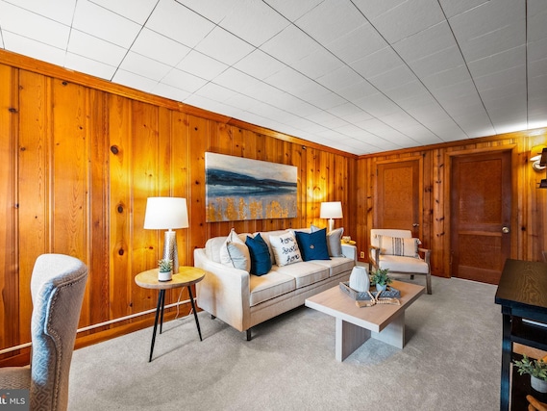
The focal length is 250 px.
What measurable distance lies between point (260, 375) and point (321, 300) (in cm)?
73

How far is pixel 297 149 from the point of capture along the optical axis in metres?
4.22

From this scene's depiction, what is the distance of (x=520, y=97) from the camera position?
101 inches

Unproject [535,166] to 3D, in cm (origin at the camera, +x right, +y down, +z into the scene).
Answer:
(361, -54, 353)

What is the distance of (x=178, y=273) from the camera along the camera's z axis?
7.56 ft

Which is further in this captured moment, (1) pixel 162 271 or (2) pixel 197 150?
(2) pixel 197 150

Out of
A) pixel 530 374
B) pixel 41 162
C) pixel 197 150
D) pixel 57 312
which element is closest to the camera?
pixel 57 312

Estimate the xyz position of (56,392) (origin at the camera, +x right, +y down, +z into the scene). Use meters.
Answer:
(-0.72, 0.62, 0.82)

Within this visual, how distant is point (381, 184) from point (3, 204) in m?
5.43

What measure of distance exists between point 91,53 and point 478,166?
5.28m

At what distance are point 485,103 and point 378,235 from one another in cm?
222

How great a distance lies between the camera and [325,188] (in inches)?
189

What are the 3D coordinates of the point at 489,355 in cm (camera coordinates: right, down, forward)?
(173, 120, 206)

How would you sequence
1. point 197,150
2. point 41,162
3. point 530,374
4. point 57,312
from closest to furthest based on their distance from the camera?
point 57,312 < point 530,374 < point 41,162 < point 197,150

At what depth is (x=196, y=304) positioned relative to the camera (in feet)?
9.40

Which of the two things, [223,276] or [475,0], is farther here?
[223,276]

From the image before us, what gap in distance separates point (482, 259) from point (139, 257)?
5.03 meters

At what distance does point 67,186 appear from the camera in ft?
6.90

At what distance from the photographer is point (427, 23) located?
5.07ft

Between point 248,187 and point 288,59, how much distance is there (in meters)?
1.76

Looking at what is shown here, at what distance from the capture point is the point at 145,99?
2499mm

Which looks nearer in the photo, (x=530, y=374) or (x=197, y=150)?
(x=530, y=374)

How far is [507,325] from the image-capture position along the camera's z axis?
1.29 metres
